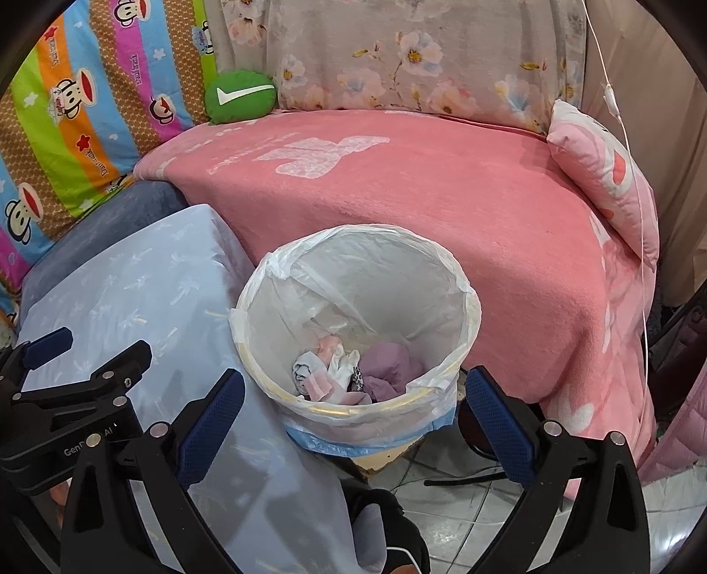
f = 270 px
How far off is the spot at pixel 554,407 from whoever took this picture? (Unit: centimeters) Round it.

30 centimeters.

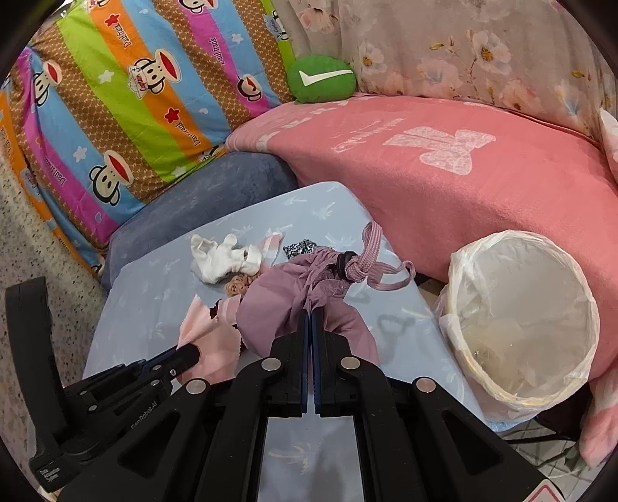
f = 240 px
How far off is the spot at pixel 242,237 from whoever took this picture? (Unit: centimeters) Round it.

44 centimeters.

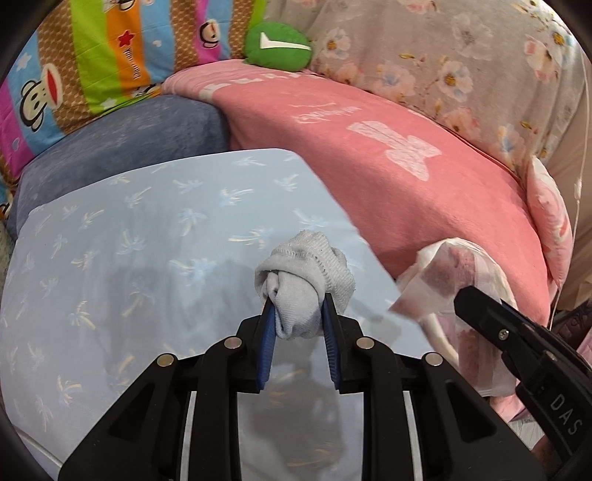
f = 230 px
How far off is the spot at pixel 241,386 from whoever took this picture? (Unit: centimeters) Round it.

7 centimeters.

